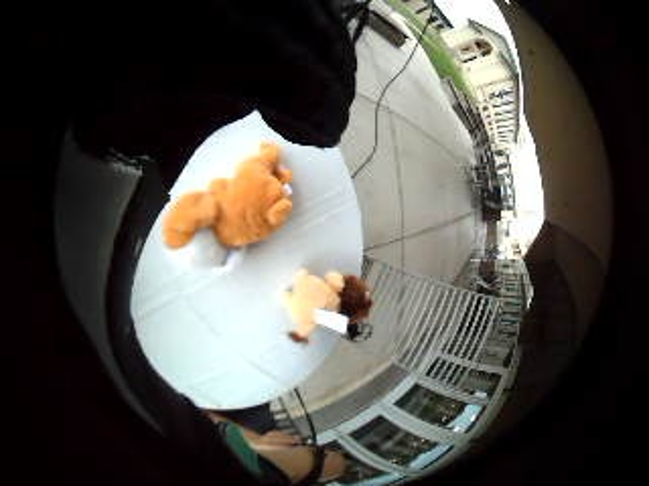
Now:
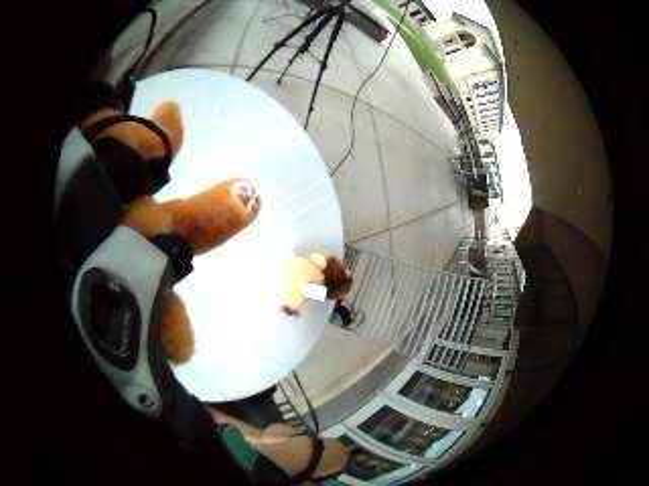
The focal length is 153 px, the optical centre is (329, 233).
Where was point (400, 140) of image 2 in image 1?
[418, 148]
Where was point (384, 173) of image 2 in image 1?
[400, 180]
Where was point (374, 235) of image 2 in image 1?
[387, 244]
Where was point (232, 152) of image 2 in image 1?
[239, 145]
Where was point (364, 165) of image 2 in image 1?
[380, 170]
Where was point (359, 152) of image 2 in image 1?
[378, 158]
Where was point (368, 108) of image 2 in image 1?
[388, 114]
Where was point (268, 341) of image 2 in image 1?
[269, 363]
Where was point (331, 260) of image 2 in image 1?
[349, 280]
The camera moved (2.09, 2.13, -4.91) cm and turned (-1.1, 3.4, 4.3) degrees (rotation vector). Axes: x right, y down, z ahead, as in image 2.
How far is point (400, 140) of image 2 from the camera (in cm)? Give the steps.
Same point in image 1: (418, 148)
Lens distortion: too large to triangulate
Estimated depth: about 186.6 cm
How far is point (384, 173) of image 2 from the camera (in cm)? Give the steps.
Same point in image 1: (400, 180)
Lens distortion: too large to triangulate
Estimated depth: about 167.0 cm
